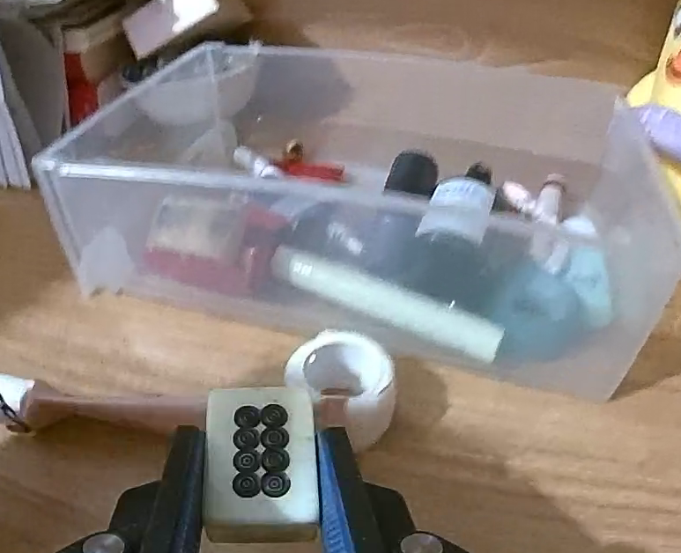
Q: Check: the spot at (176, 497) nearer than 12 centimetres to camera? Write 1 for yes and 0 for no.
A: 1
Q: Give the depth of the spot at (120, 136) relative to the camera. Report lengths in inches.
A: 9.8 inches
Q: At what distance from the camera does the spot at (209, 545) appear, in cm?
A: 15.5 centimetres
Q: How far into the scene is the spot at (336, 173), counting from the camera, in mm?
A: 321 millimetres
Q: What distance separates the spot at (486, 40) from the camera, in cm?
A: 37.3 centimetres
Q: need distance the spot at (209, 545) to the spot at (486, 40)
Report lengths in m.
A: 0.375 metres
